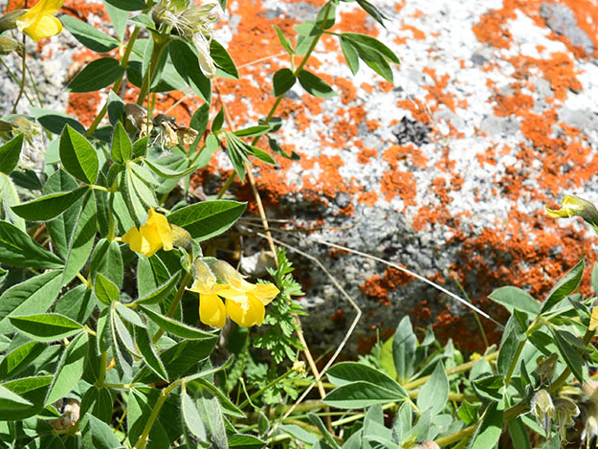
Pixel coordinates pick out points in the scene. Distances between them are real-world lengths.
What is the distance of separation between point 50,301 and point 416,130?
1079 mm

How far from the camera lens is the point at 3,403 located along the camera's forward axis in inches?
53.8

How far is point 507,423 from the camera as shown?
1780 millimetres

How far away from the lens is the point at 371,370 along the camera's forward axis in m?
1.91

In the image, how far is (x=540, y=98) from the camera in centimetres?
243

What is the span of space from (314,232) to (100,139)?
0.60 meters

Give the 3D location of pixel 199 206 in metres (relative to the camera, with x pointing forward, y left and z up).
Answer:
(1.57, 0.16, 0.03)

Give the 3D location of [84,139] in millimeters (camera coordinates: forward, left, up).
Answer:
(1465, 321, 128)

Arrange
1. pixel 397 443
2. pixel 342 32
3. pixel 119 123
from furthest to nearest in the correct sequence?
pixel 342 32 > pixel 397 443 > pixel 119 123

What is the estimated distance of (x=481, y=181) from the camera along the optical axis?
2308 mm

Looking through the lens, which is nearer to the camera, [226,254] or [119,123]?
[119,123]

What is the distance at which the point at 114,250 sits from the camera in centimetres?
150

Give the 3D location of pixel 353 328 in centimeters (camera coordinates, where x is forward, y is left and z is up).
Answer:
(232, -13, -25)

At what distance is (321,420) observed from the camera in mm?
2115

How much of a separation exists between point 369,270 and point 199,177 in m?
0.44

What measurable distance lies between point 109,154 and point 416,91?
1.01 metres

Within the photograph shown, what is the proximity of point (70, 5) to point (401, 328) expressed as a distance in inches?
42.1

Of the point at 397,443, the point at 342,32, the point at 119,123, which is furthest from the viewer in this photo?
the point at 342,32

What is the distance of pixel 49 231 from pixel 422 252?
0.96 m

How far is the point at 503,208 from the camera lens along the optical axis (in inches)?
90.2

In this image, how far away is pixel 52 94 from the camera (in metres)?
2.27

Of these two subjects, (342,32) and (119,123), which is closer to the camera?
(119,123)

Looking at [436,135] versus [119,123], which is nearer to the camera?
[119,123]
